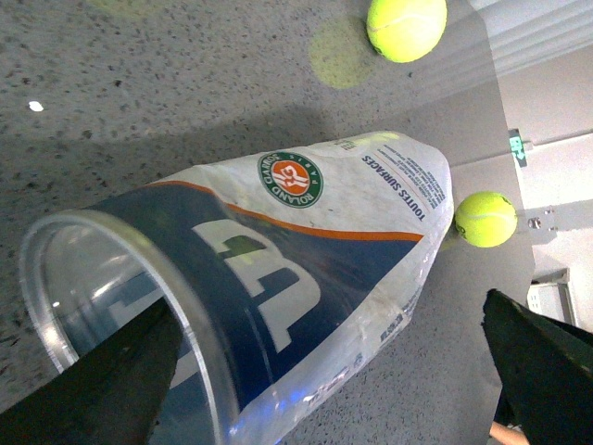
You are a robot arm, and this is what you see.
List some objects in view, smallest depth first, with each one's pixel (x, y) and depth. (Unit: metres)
1. plastic tennis ball can: [283, 273], 0.102 m
2. yellow tennis ball: [400, 31], 0.306 m
3. yellow tennis ball: [484, 219], 0.422 m

